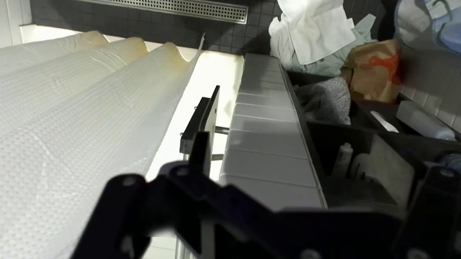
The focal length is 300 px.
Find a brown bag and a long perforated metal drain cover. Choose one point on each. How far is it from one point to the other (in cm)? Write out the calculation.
Brown bag: at (373, 59), depth ≈ 101.1 cm
Long perforated metal drain cover: at (166, 3), depth ≈ 127.8 cm
Gap in the image plane ≈ 81.2 cm
Depth gap = 127.8 - 101.1 = 26.7 cm
Distance = sqrt(gap in the image plane^2 + depth gap^2) = sqrt(81.2^2 + 26.7^2) = 85.5 cm
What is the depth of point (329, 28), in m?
1.189
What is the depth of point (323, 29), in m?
1.186
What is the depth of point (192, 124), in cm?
72.7
